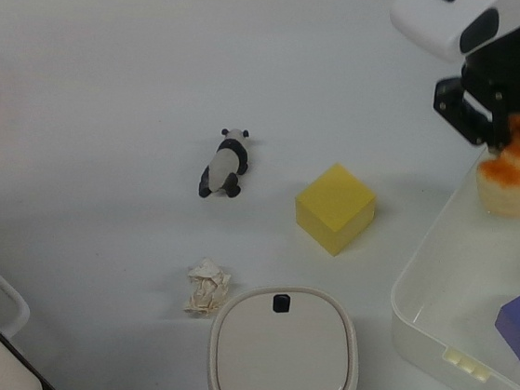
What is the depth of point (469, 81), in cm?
64.2
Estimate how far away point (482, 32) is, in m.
0.540
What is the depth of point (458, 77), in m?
0.657
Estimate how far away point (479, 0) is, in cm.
53.0
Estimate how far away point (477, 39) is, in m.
0.542
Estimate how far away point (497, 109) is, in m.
0.653
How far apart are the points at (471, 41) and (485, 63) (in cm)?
6.5
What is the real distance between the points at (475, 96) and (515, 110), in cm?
3.5
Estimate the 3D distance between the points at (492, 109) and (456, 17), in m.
0.136
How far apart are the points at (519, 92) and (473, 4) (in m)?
0.129
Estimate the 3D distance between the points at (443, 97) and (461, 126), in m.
0.034
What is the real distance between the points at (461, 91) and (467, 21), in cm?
13.4
